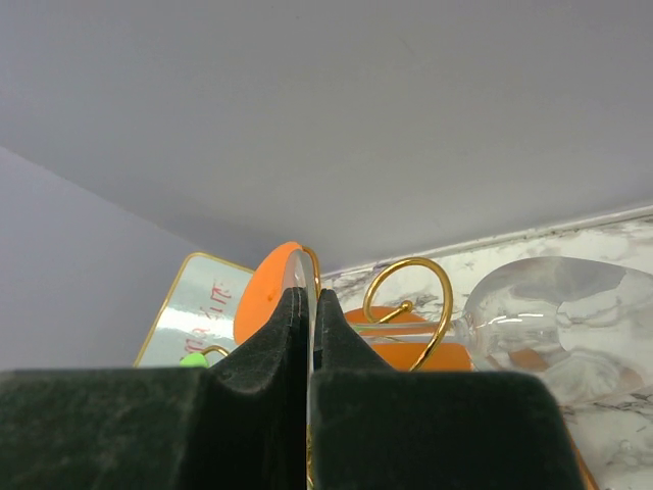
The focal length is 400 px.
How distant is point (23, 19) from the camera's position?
0.415 m

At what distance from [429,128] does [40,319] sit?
2.265ft

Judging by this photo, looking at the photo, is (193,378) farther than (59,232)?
No

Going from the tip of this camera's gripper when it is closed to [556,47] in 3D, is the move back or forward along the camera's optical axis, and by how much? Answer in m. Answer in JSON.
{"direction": "forward", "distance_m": 0.178}

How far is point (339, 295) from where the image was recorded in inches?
30.47

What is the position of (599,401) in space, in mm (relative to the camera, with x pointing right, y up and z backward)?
(271, -154, -397)

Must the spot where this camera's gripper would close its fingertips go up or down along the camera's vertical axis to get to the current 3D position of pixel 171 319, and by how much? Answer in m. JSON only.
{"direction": "down", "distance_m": 0.106}

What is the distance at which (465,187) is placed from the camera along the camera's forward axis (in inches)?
20.11

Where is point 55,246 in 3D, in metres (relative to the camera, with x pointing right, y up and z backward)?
(-0.488, 0.003, -0.704)

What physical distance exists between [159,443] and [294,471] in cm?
5.2

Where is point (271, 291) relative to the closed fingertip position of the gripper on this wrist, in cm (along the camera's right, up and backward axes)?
(-3.1, -0.8, -10.6)

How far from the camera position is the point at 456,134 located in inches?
17.05

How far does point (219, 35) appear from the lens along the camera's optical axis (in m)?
0.381

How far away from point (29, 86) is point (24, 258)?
307 mm

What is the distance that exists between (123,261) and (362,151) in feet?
1.789

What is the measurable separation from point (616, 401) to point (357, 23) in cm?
43.3

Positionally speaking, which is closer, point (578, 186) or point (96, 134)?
point (578, 186)

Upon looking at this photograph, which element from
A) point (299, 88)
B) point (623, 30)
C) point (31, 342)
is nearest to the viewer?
point (623, 30)

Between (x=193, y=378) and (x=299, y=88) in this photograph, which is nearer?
(x=193, y=378)

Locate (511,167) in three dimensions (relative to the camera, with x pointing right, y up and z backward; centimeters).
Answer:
(21.1, 9.3, -46.2)

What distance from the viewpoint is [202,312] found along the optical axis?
2.341 feet

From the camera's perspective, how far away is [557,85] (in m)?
0.357

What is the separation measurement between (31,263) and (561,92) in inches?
31.75

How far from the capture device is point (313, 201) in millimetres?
617

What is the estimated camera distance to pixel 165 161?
605mm

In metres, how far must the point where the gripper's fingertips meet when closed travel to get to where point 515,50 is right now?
0.312

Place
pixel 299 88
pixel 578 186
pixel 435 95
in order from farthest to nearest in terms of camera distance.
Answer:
pixel 578 186, pixel 299 88, pixel 435 95
